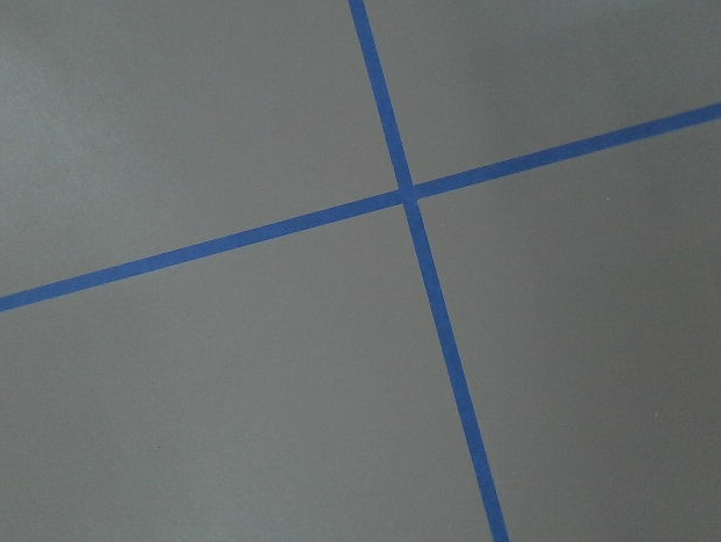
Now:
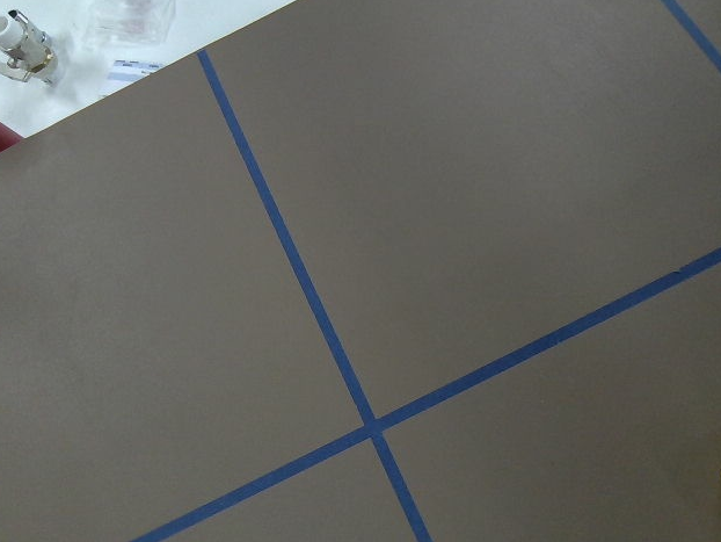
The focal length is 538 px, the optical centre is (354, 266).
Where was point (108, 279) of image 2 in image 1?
out of view
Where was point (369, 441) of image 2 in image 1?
[400, 207]
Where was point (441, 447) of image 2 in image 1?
[481, 228]
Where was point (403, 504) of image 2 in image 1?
[426, 280]
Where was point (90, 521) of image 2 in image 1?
[64, 239]
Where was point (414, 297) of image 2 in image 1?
[488, 52]
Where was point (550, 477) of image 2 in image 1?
[596, 280]
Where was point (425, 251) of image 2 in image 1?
out of view
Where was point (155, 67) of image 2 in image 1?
out of view
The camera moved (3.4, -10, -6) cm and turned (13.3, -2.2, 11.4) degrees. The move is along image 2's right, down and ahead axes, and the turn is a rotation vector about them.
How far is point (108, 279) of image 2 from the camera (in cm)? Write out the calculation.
In image 1: out of view, so can't triangulate
Depth ≈ 49.2 cm
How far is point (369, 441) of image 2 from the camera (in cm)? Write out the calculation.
In image 1: (400, 207)
Lens distortion: small
Without the rotation = (400, 207) rotated by (-13.3, 2.2, -11.4) degrees = (421, 322)
Parallax in y = 322 - 441 = -119 px
Pixels from centre = 322 - 266 = 56 px
Depth = (focal length × move down - pixels from centre × move ahead) / parallax = (538 × (-10) - 56 × (-6)) / (-119) = (-5380 - (-336)) / (-119) = -5044 / (-119) = 42.4 cm
